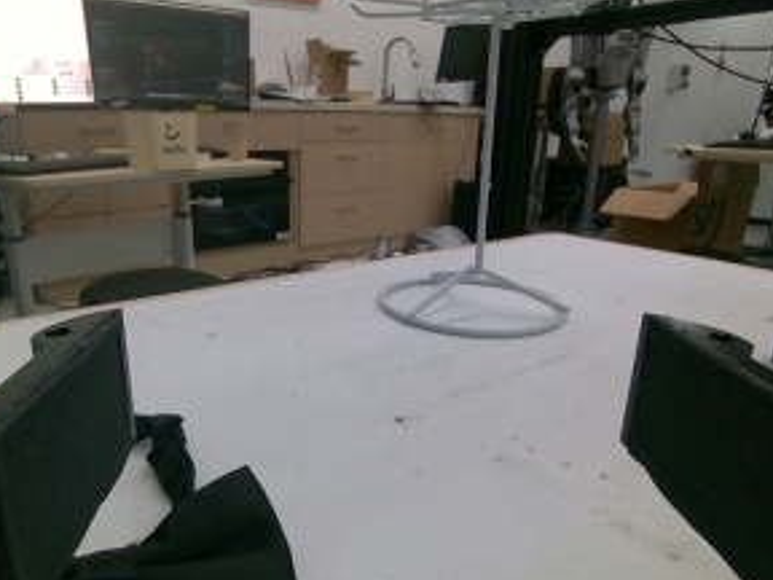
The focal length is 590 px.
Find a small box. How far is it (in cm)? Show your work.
Location: (159, 130)
Opposite edges: (127, 142), (197, 142)
Size in pixels = 197 - 127 = 70 px
True size ≈ 18.0 cm
Depth = focal length · true size / size in pixels = 590 · 18.0 / 70 = 151.7 cm
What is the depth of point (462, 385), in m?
0.312
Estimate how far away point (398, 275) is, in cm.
52.5
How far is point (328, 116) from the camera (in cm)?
293.8
